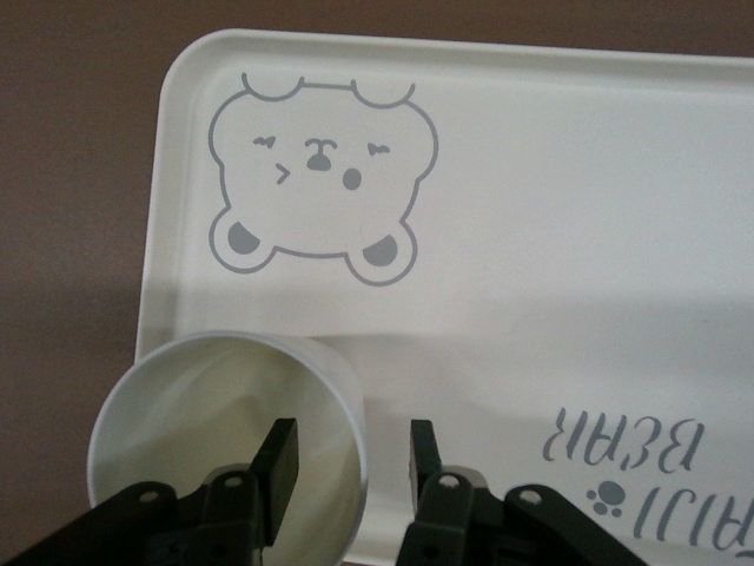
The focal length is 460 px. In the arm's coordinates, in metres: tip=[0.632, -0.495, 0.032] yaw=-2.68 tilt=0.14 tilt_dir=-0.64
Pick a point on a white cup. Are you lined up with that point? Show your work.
White cup: pixel (223, 435)
Where the gripper would land: (352, 460)
Gap right in the picture ≈ -0.051 m
Gap up in the picture ≈ 0.005 m
Picture right, in the arm's axes = (cos(yaw), sin(yaw)) = (cos(-2.68), sin(-2.68)) = (-0.895, -0.445)
Picture up, in the arm's axes = (-sin(yaw), cos(yaw)) = (0.445, -0.895)
Move = gap right × picture right + gap up × picture up = -0.051 × (-0.895, -0.445) + 0.005 × (0.445, -0.895) = (0.048, 0.018) m
Goal = tip + move = (0.632, -0.495) + (0.048, 0.018) = (0.680, -0.477) m
Distance to move = √(0.048² + 0.018²) = 0.051 m
Lined up (within 0.02 m)? 0.051 ≥ 0.02, so no
